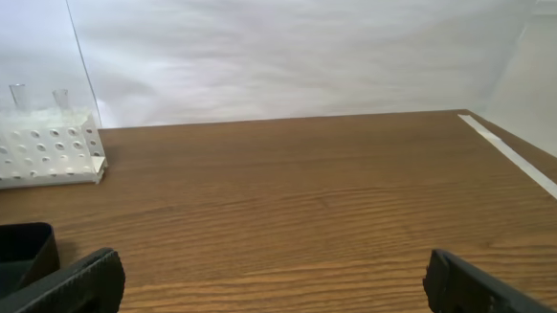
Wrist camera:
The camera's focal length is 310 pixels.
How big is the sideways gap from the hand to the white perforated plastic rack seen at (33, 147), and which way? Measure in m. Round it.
left by 0.33 m

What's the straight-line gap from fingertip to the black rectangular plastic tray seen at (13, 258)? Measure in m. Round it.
0.34 m

